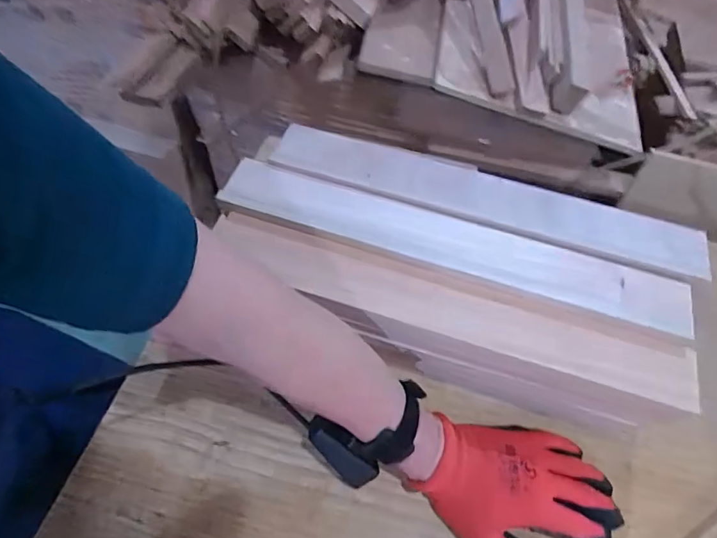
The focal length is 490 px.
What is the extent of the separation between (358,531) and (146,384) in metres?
0.248

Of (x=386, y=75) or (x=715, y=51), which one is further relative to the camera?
(x=715, y=51)

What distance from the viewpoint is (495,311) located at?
0.429 m

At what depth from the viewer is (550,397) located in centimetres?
45.0

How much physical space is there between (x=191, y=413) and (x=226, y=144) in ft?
2.796

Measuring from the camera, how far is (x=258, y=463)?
0.447 meters

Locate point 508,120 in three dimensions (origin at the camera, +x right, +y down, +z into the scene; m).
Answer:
(0.289, -0.286, 0.933)

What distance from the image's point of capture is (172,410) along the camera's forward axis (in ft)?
1.540

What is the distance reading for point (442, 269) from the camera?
1.453ft

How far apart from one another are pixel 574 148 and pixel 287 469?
826mm

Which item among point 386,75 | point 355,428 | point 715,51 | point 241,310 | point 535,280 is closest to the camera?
point 241,310

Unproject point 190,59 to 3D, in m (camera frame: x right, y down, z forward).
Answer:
(-0.349, -0.435, 1.033)

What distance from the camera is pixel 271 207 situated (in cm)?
46.7

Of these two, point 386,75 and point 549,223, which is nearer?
point 549,223

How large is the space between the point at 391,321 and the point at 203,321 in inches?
7.24

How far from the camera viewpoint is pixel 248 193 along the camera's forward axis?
0.476m

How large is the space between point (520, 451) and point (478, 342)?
105 mm

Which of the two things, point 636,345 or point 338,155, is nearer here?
point 636,345

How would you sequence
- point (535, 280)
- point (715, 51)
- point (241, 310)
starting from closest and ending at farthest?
1. point (241, 310)
2. point (535, 280)
3. point (715, 51)

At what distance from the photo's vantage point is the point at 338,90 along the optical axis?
102.8cm

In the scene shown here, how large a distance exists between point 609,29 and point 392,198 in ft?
2.932

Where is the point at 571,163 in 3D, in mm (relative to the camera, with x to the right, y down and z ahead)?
(441, -219, 998)

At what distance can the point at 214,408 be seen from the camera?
473mm
